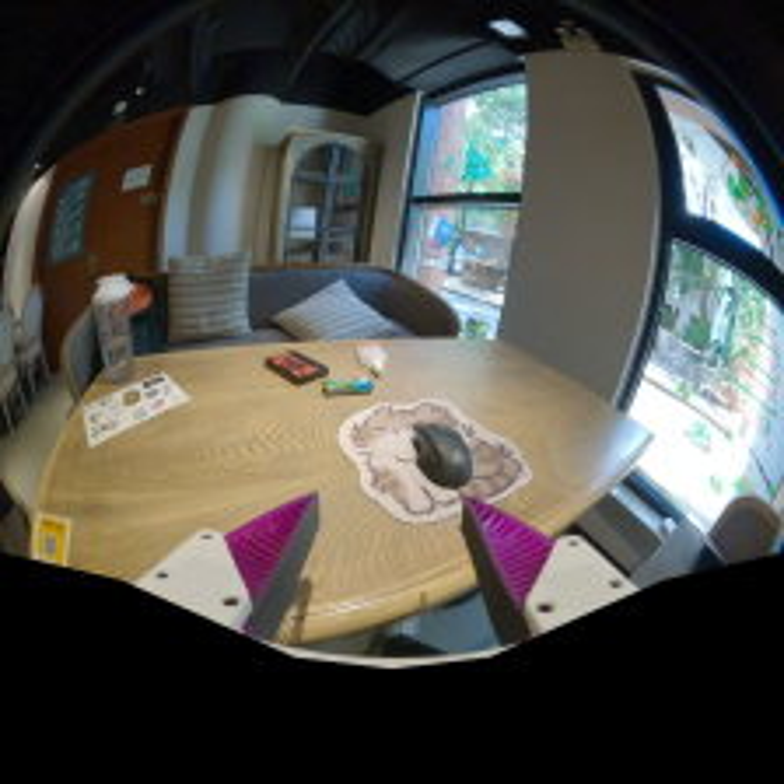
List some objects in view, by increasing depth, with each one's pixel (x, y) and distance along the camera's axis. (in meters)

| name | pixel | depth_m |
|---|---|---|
| black computer mouse | [442, 453] | 0.368 |
| white sticker sheet | [376, 439] | 0.433 |
| green battery | [337, 386] | 0.530 |
| black and red box | [295, 365] | 0.580 |
| white bottle | [369, 355] | 0.661 |
| striped pillow | [208, 295] | 1.189 |
| striped pillow | [330, 313] | 1.404 |
| gray sofa | [414, 309] | 1.602 |
| glass door cabinet | [327, 180] | 1.971 |

